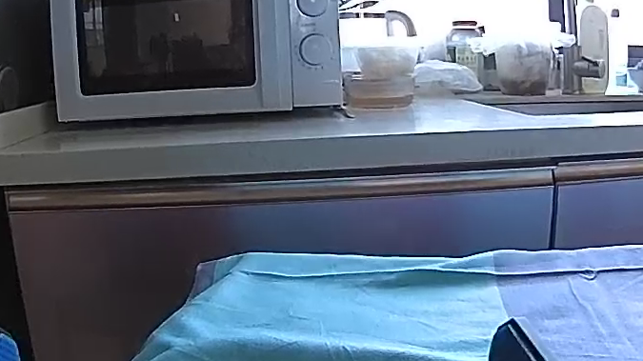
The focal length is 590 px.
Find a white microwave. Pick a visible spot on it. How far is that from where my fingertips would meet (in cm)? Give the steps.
Where the fingertips would meet: pixel (250, 313), depth: about 13.1 cm
White microwave: pixel (238, 30), depth: about 86.5 cm
Ahead = object depth - fingertip depth = 86.5 - 13.1 = 73.4 cm
Right of the fingertips: about -2.0 cm
Down from the fingertips: about -22.9 cm
Straight-line distance = sqrt(ahead^2 + right^2 + down^2) = sqrt(73.4^2 + (-2.0)^2 + (-22.9)^2) = 76.9 cm
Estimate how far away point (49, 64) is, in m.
1.022
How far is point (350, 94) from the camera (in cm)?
102.5
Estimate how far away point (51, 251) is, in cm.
72.3
